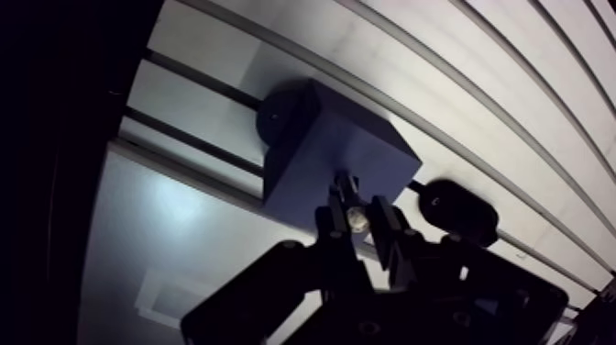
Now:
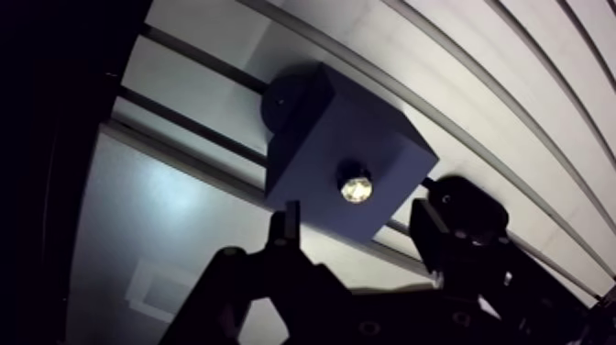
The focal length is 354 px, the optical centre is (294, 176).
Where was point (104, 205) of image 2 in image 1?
[114, 218]
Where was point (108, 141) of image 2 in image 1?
[117, 158]
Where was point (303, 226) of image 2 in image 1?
[300, 231]
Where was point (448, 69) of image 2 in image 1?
[431, 79]
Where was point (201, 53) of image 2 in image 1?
[200, 74]
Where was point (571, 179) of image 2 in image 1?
[559, 177]
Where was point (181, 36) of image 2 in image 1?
[181, 59]
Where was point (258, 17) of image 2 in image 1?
[249, 39]
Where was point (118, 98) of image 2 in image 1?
[124, 118]
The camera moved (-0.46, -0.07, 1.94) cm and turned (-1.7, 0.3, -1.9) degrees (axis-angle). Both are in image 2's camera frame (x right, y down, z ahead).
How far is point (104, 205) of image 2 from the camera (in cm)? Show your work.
Same point in image 1: (114, 218)
Lens distortion: too large to triangulate
Estimated depth ≈ 26.8 cm
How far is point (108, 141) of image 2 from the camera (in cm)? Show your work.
Same point in image 1: (117, 158)
Lens distortion: too large to triangulate
Estimated depth ≈ 23.7 cm
